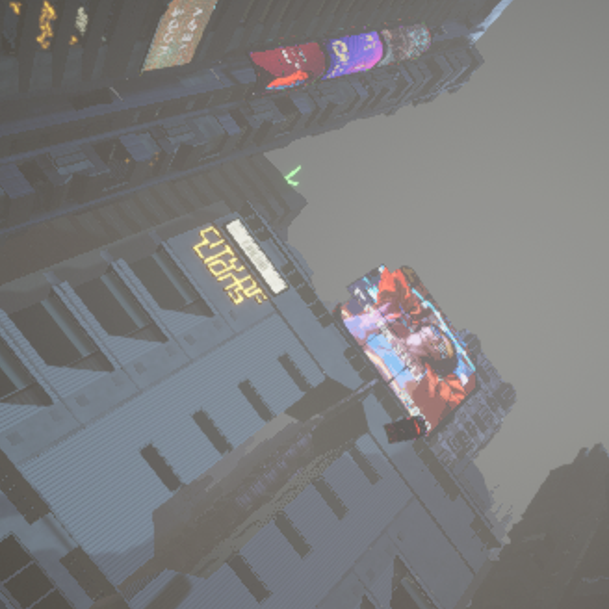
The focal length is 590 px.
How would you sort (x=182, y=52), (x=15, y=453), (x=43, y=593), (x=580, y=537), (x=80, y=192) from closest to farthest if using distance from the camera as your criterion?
(x=43, y=593) < (x=15, y=453) < (x=80, y=192) < (x=182, y=52) < (x=580, y=537)

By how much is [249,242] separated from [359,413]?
22.6 metres

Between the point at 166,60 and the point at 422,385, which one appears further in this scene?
the point at 422,385

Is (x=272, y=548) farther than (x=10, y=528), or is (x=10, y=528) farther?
(x=272, y=548)

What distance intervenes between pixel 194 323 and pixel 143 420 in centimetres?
1157

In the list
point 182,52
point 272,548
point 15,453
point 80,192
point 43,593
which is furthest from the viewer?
point 182,52

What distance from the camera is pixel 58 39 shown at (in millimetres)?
51370

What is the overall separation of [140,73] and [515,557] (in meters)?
67.5

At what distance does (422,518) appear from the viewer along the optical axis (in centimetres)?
6285

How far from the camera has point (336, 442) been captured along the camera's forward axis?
70.3 metres

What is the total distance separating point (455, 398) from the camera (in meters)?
74.3

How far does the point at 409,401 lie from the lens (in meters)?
70.0

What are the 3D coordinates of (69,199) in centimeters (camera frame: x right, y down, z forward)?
(-2120, -893, 5958)

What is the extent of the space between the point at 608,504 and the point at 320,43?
66699mm

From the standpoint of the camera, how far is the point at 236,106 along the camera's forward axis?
233 feet

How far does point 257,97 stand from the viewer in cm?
7189

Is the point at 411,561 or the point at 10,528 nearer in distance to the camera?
the point at 10,528

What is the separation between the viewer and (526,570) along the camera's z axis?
216 ft

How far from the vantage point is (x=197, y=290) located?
63022 mm

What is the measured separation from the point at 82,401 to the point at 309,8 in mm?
48011

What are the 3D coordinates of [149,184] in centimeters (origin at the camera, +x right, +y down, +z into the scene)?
(-1533, -1142, 6530)

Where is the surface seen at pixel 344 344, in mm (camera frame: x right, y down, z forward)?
(4885, 5041, 69431)

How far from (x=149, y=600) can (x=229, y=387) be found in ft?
69.1
